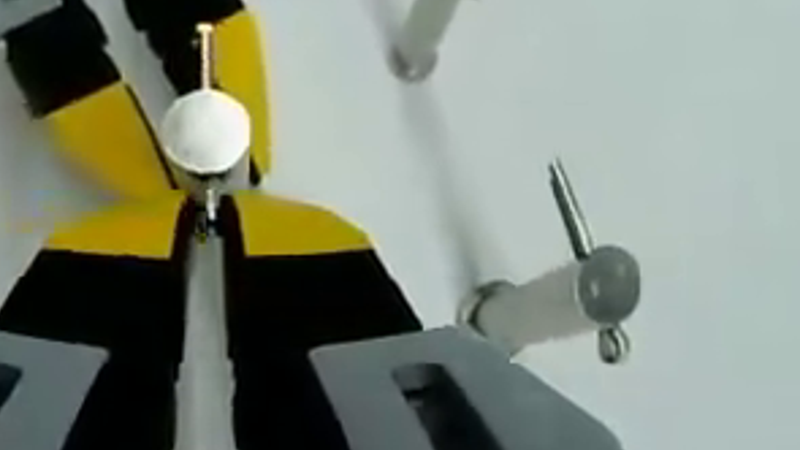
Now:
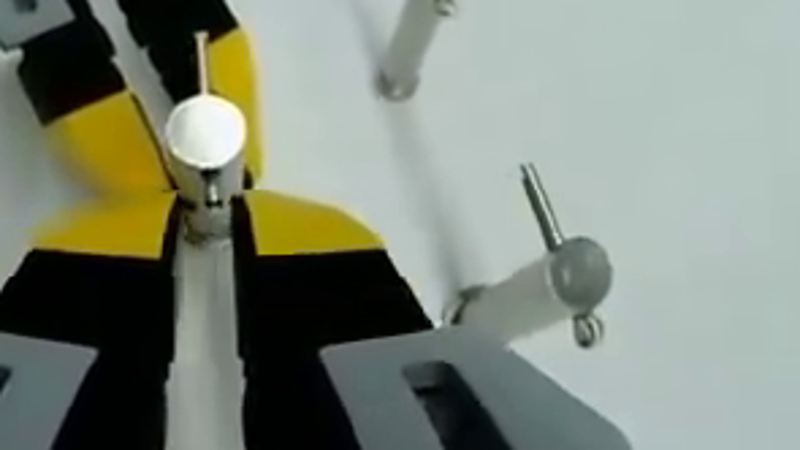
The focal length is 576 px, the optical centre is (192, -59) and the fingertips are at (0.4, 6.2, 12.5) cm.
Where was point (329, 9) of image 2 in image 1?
out of view
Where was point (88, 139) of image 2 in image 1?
[80, 135]
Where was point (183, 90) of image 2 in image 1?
[185, 78]
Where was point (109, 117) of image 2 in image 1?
[103, 112]
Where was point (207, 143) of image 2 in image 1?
[206, 146]
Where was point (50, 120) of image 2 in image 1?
[41, 115]
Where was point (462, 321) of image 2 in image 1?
[478, 320]
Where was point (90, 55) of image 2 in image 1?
[81, 44]
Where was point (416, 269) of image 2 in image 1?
[427, 263]
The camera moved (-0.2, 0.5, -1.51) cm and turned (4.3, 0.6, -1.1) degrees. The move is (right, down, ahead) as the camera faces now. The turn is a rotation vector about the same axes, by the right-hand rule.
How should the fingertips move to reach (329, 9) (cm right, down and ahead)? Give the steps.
Same point in image 1: out of view, so can't triangulate
Depth ≈ 23.8 cm
Right of the camera ≈ 5.8 cm
Down from the camera ≈ 2.9 cm
Offset = (right, down, depth) - fingertips = (5.8, 2.9, 23.8) - (0.4, 6.2, 12.5) = (5.4, -3.3, 11.3) cm
Would the fingertips close on that exact spot? no
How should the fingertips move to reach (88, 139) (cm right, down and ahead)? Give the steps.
Same point in image 1: (80, 135)
Lens distortion: small
Corrected for the turn = (80, 135) rotated by (-4.3, -0.6, 1.1) degrees = (66, 183)
Shift in y = 183 - 139 = 44 px
Pixels from centre = 183 - (-59) = 242 px
Depth = (focal length × move down - pixels from centre × move ahead) / shift = (576 × 0.5 - 242 × (-1.51)) / 44 = (288 - (-365.42)) / 44 = 653.42 / 44 = 14.9 cm
Right of the camera ≈ -2.8 cm
Down from the camera ≈ 5.4 cm
Offset = (right, down, depth) - fingertips = (-2.8, 5.4, 14.9) - (0.4, 6.2, 12.5) = (-3.2, -0.8, 2.4) cm
Would the fingertips close on that exact spot? no
